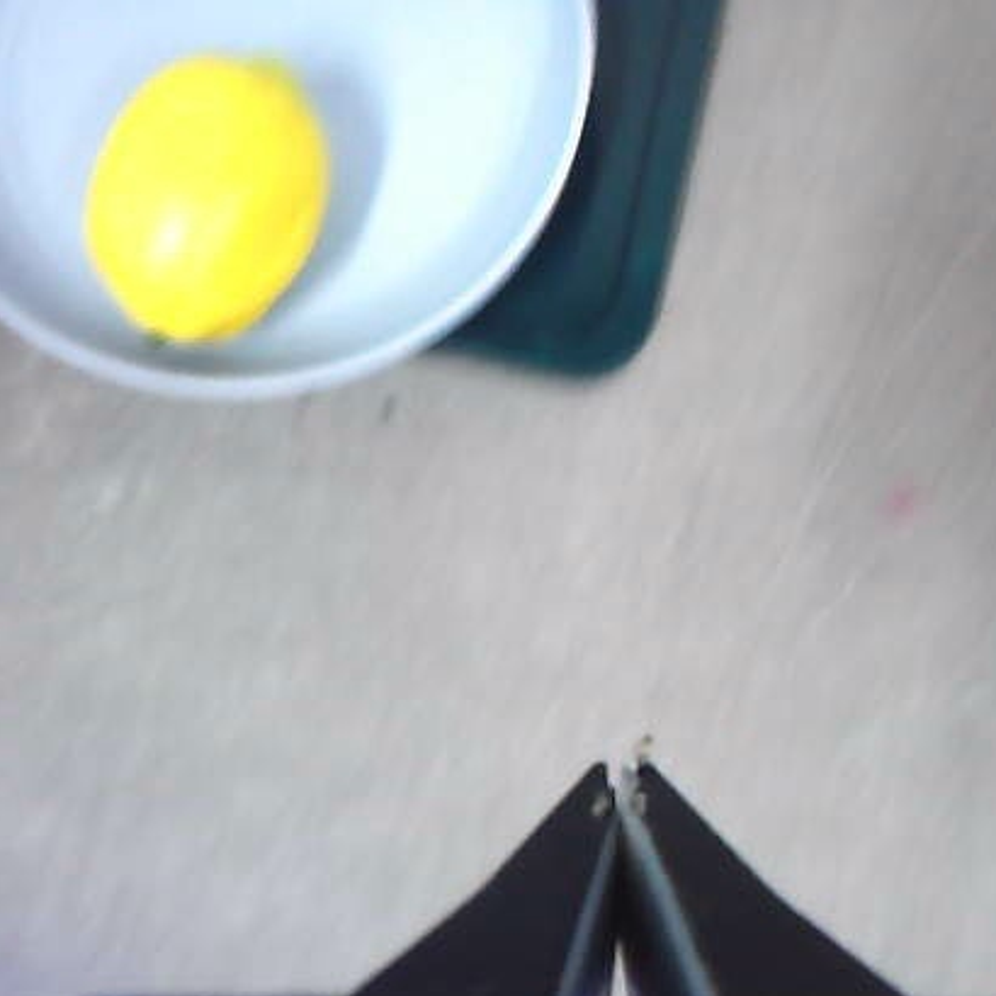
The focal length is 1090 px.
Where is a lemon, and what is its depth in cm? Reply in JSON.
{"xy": [205, 197], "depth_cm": 27.7}
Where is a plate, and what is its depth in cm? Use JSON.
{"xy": [445, 146], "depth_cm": 32.6}
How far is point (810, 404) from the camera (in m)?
0.333
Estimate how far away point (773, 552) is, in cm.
33.1
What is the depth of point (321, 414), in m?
0.333
